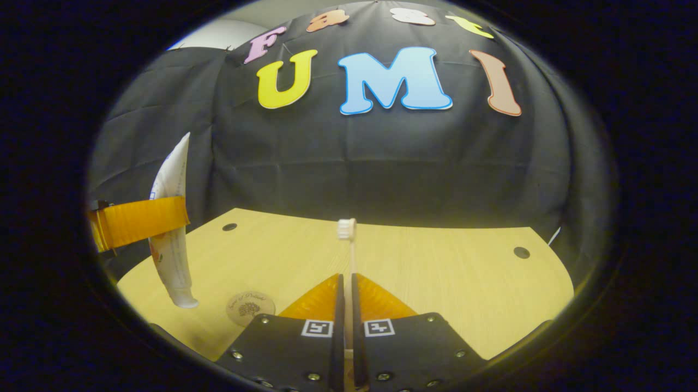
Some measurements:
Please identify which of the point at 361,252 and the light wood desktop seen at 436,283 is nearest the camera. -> the light wood desktop seen at 436,283
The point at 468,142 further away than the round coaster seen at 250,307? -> yes
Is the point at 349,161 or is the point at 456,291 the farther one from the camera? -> the point at 349,161
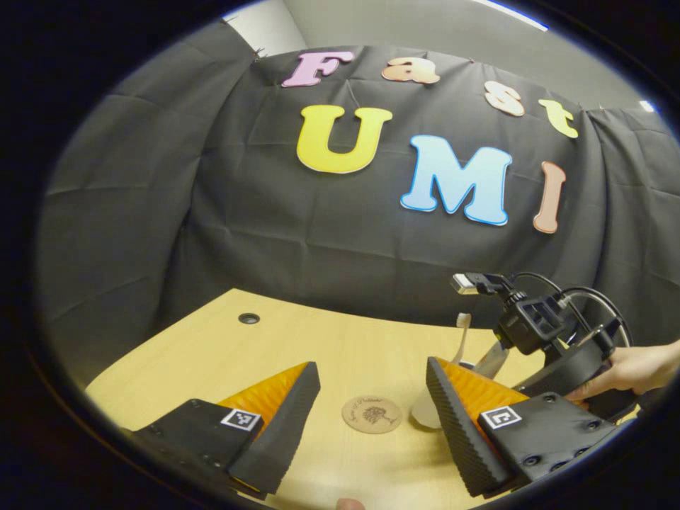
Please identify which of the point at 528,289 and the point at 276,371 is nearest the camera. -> the point at 276,371
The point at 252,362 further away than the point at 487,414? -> yes
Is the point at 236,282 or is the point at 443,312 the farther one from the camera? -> the point at 236,282
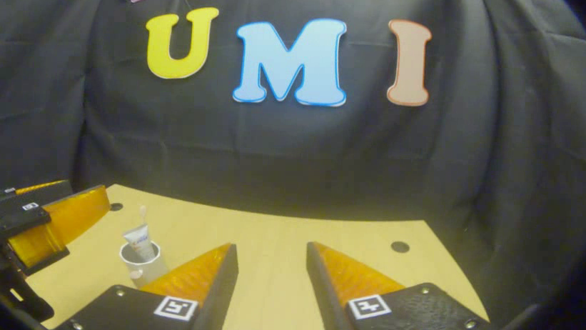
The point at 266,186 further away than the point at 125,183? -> no
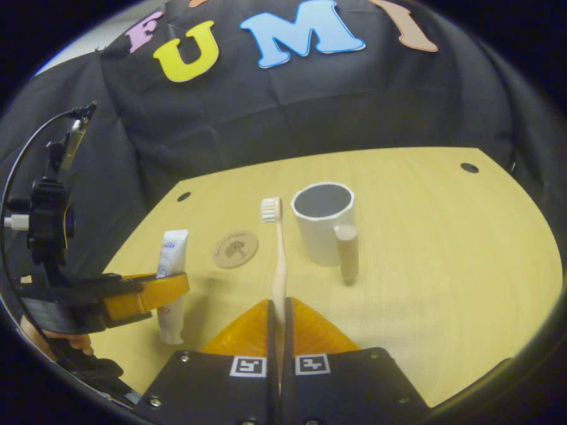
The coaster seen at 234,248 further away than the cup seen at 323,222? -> yes
